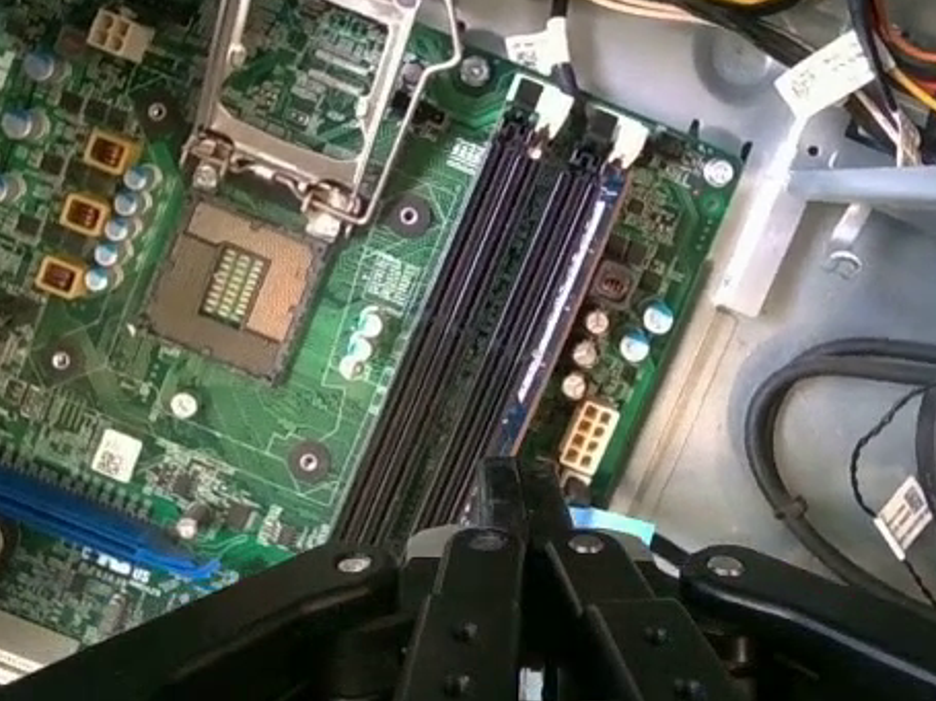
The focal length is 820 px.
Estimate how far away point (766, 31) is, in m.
0.22
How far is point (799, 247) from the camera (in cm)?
23.8
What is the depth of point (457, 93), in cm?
22.2
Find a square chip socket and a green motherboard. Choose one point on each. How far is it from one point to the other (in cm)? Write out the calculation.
Square chip socket: at (235, 286), depth ≈ 22.5 cm
Green motherboard: at (23, 307), depth ≈ 22.5 cm
Difference in the image plane ≈ 6.0 cm
Depth difference = 22.5 − 22.5 = 0.0 cm
Straight-line distance = √(difference in the image plane² + depth difference²) = √(6.0² + 0.0²) = 6.0 cm
